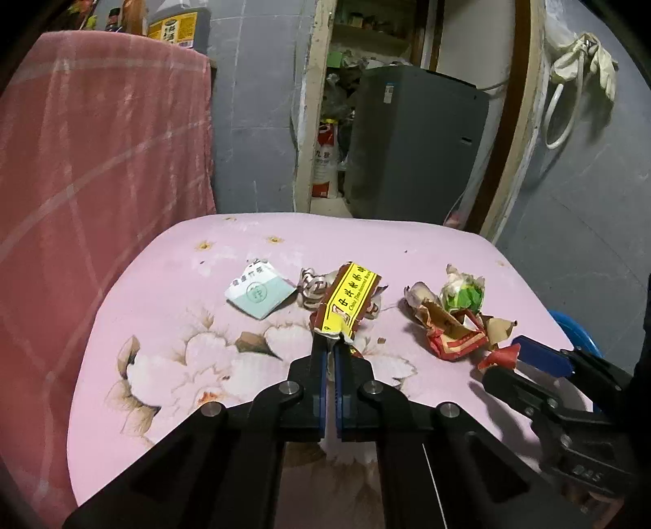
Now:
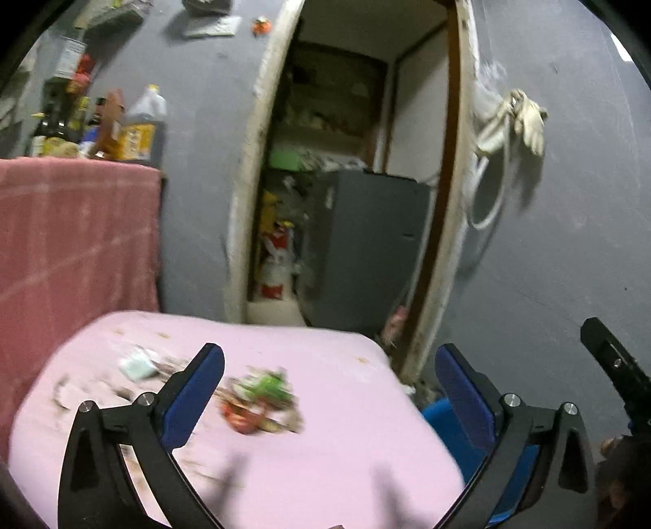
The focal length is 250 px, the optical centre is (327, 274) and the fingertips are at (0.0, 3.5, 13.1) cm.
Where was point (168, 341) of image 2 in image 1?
[284, 247]
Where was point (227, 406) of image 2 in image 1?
[436, 327]
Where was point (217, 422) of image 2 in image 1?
[415, 353]
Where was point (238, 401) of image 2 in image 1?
[453, 318]
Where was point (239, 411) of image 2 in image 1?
[450, 330]
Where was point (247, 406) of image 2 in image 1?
[460, 322]
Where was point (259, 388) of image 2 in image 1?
[463, 298]
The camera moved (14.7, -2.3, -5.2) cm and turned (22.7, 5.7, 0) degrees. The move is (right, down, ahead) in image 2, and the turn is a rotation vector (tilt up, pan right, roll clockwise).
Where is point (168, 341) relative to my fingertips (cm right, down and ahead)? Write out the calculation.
In image 1: (284, 247)
Lens distortion: too large to triangulate
Depth ≈ 27.3 cm
Right of the camera ≈ -21.0 cm
Down from the camera ≈ 8.9 cm
Offset = (right, down, depth) - fingertips = (-21.0, 8.9, 27.3) - (0.0, 3.5, 13.1) = (-21.0, 5.4, 14.2) cm
Would the fingertips close on that exact spot? no
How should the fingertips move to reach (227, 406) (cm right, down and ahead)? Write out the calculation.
In image 1: (436, 327)
Lens distortion: too large to triangulate
Depth ≈ 18.6 cm
Right of the camera ≈ -8.8 cm
Down from the camera ≈ 11.7 cm
Offset = (right, down, depth) - fingertips = (-8.8, 11.7, 18.6) - (0.0, 3.5, 13.1) = (-8.8, 8.2, 5.5) cm
Would the fingertips close on that exact spot? no
